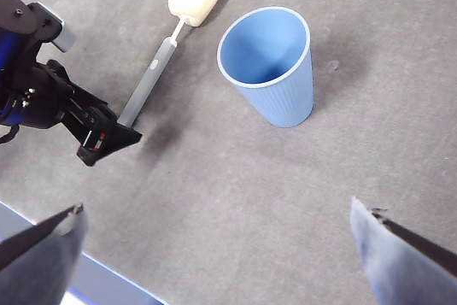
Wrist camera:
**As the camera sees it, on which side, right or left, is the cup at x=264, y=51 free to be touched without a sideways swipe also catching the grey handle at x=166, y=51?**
right

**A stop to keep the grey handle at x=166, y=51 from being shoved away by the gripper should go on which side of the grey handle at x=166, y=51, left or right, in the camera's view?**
left

